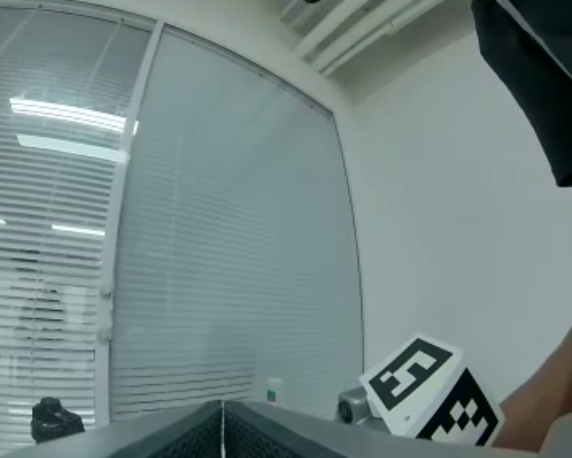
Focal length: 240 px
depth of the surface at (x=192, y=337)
Approx. 566 mm
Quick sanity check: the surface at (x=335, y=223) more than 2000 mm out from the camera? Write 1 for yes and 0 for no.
0
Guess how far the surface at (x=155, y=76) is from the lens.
Approx. 767 mm
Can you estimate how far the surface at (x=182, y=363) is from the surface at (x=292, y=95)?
Approx. 1350 mm
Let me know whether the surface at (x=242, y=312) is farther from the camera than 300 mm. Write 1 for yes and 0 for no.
1
